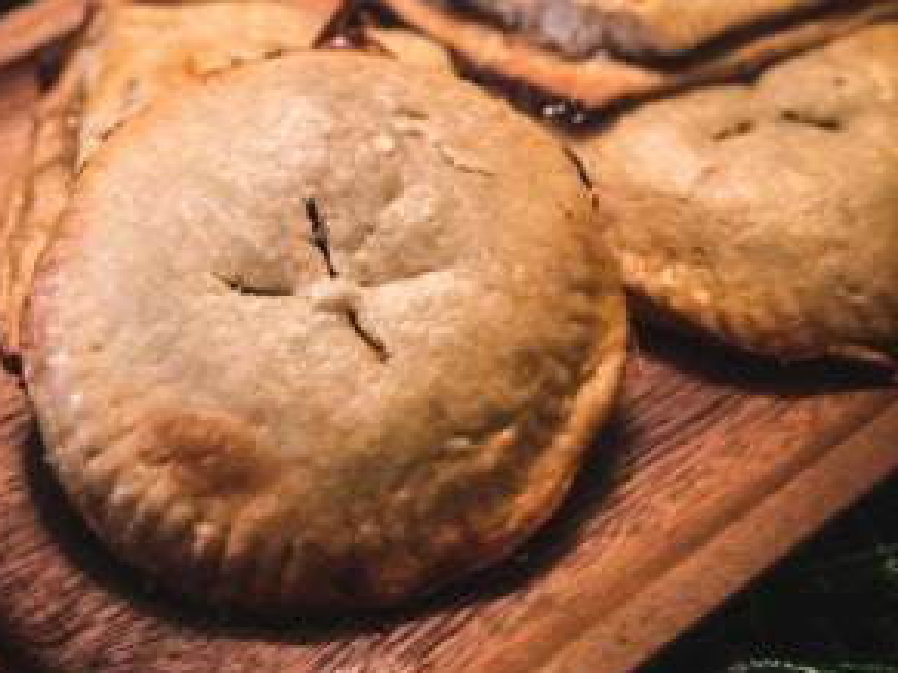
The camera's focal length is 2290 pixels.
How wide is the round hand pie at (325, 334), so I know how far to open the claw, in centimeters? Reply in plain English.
From the image, the width of the round hand pie at (325, 334) is estimated at 11.0cm.
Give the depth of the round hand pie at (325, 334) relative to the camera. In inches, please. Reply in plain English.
The round hand pie at (325, 334) has a depth from the camera of 16.6in.
